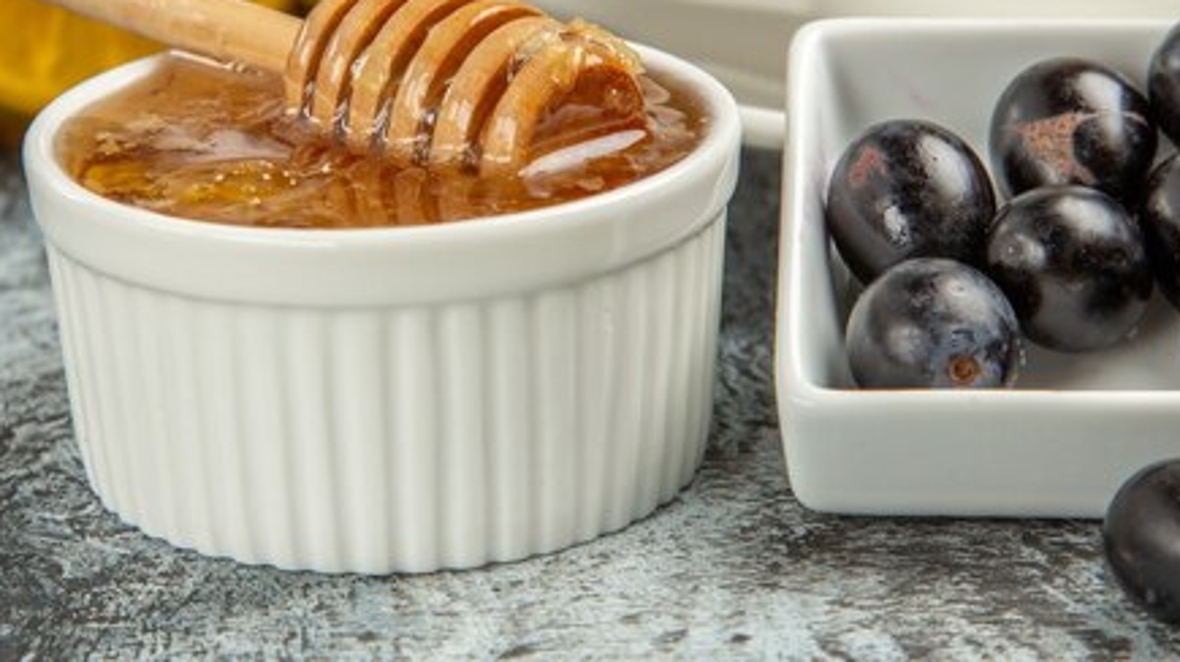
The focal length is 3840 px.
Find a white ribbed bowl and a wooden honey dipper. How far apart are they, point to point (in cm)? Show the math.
White ribbed bowl: pixel (389, 362), depth ≈ 47.5 cm
Wooden honey dipper: pixel (326, 63), depth ≈ 50.1 cm
Offset across the image ≈ 3.8 cm
Depth offset = 50.1 - 47.5 = 2.6 cm
Total distance = √(offset across the image² + depth offset²) = √(3.8² + 2.6²) = 4.6 cm
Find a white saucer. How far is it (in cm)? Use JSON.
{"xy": [663, 17], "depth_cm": 62.7}
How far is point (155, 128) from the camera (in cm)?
50.7
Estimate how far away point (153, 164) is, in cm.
49.6
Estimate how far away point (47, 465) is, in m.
0.516
